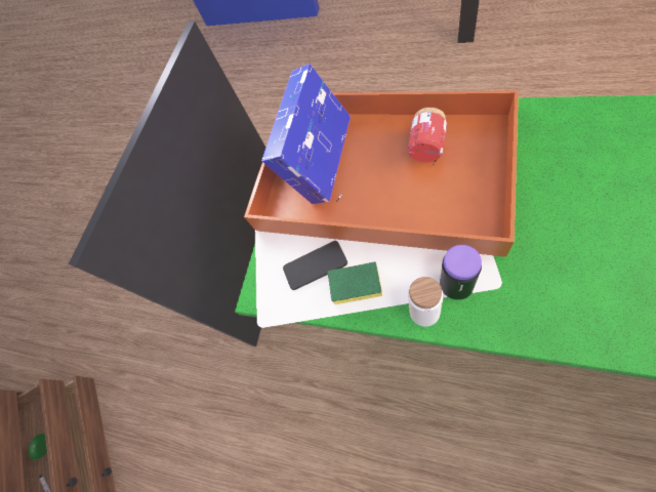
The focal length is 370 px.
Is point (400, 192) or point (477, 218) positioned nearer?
point (477, 218)

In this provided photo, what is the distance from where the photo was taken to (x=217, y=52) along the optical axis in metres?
2.334

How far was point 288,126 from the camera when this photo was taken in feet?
2.724

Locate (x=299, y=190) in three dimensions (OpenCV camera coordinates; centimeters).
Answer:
(-6.9, -13.7, 91.2)

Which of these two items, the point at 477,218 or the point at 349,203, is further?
the point at 349,203

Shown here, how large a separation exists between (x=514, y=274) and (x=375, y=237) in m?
0.301

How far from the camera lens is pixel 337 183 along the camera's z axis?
0.976 meters

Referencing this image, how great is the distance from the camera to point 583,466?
1100 millimetres

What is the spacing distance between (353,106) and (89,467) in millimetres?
1507

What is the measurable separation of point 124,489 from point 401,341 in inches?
45.04

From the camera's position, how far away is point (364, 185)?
3.139 ft

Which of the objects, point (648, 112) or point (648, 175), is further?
point (648, 112)

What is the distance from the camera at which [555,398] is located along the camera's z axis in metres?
1.187

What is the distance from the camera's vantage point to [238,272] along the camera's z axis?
1.289m

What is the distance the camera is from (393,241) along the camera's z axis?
85.3cm

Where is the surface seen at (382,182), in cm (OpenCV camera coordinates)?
(13.9, -16.0, 94.7)

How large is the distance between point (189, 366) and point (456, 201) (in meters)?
1.219

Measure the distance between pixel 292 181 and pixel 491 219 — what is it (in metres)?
0.464

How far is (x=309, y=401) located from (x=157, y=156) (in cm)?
96.2

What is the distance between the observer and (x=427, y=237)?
2.615ft

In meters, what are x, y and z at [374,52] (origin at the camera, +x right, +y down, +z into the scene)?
(0.253, -1.048, 2.024)
